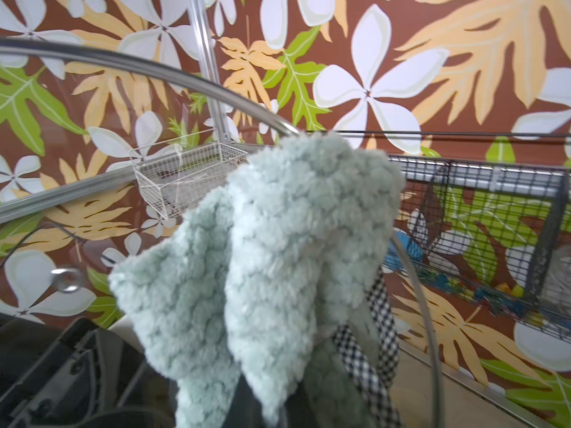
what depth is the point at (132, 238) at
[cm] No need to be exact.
64
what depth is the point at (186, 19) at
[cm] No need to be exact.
63
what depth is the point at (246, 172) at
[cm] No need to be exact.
7
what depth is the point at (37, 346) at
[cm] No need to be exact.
19
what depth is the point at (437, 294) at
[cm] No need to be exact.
50
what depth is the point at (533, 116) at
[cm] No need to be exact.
32
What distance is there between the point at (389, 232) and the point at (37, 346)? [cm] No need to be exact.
29
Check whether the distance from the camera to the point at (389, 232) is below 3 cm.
No
